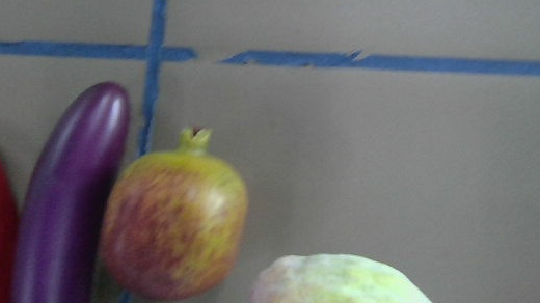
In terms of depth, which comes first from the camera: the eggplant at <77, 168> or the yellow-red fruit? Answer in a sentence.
That's the yellow-red fruit.

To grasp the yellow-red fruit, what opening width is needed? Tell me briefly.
Just about 7.7 cm.

